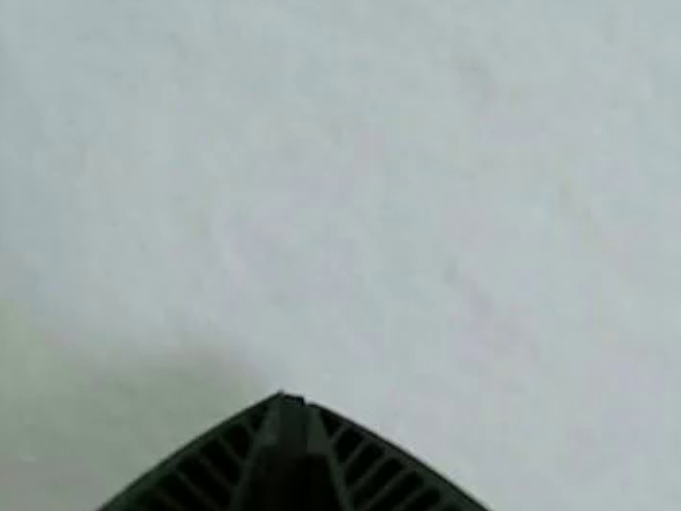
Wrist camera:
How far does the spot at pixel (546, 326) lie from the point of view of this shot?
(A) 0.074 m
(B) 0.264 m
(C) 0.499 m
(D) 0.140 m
(D) 0.140 m
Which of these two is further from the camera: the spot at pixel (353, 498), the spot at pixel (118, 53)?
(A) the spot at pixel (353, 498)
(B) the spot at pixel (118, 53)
(B) the spot at pixel (118, 53)
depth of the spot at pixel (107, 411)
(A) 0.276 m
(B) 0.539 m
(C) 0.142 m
(C) 0.142 m
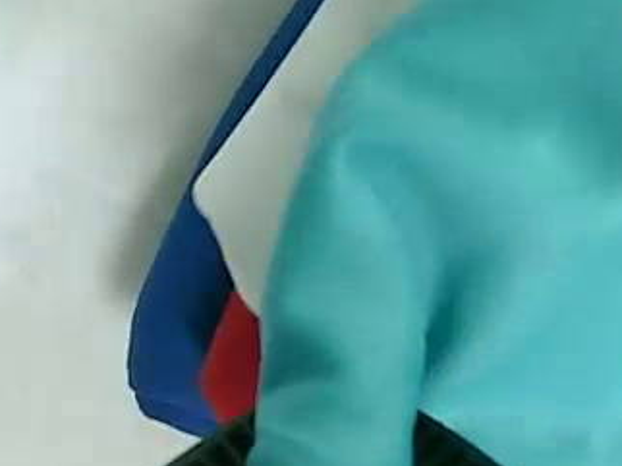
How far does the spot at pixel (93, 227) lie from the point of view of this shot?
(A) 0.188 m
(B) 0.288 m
(A) 0.188 m
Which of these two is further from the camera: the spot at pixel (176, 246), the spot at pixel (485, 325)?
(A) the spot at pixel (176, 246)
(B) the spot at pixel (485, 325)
(A) the spot at pixel (176, 246)
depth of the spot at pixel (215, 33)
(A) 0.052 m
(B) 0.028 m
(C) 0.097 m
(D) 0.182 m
(D) 0.182 m
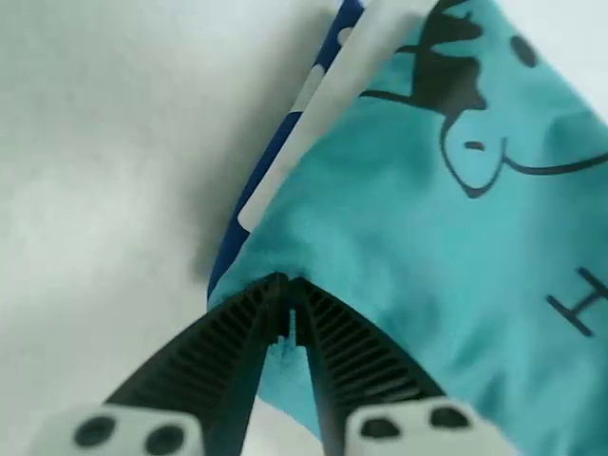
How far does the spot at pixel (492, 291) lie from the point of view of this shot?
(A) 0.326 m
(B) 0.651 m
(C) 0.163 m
(C) 0.163 m
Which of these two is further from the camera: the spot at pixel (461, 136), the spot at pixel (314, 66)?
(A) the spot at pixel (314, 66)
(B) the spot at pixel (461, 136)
(A) the spot at pixel (314, 66)
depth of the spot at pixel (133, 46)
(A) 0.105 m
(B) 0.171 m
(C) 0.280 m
(B) 0.171 m
